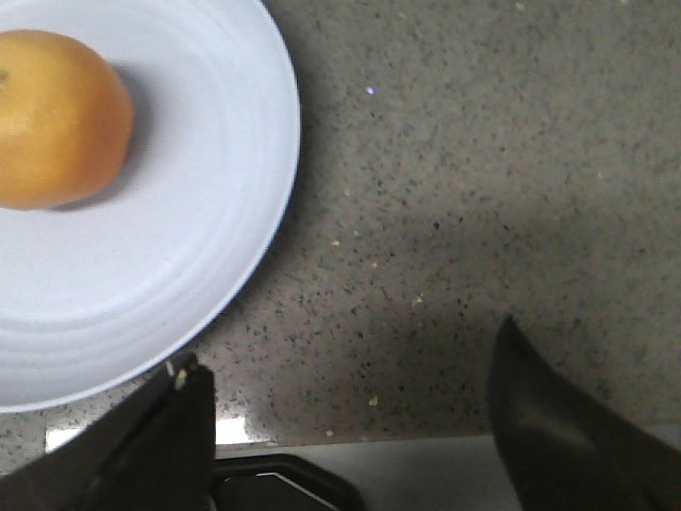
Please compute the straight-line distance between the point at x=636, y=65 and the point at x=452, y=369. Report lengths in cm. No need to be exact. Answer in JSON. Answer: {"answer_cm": 17}
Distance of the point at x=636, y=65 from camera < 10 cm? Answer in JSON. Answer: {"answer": false}
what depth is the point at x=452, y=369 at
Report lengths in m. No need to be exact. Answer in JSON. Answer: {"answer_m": 0.23}
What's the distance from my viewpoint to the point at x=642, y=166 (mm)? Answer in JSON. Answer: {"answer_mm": 245}
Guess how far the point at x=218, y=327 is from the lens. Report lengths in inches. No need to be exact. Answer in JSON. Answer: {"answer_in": 9}
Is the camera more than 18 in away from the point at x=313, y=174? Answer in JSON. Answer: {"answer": false}
